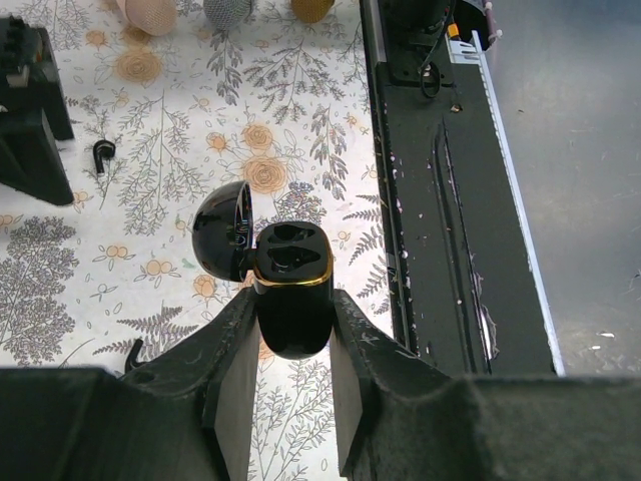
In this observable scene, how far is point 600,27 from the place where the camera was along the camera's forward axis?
0.56 metres

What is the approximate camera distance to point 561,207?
436mm

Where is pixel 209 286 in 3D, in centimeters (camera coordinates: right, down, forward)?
(-9.0, 3.7, 34.6)

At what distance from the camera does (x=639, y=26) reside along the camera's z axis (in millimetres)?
577

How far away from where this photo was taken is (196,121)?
15.95 inches

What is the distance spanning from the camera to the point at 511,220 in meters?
0.42

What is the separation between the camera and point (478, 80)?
0.48m

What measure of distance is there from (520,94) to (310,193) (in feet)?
0.91

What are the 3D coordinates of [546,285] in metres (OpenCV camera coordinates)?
(0.204, 0.040, 0.397)

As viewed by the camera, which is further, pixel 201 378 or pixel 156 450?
pixel 201 378

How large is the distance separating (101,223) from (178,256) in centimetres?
7.1

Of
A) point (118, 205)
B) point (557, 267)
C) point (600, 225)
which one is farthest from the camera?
point (600, 225)

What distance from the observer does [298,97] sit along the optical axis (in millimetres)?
437

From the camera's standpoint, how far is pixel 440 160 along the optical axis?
0.43 meters

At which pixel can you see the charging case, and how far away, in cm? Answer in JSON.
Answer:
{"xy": [294, 286], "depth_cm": 11.5}

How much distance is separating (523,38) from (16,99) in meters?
0.54

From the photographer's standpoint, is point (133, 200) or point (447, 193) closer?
point (133, 200)

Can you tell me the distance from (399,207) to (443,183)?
0.06 meters
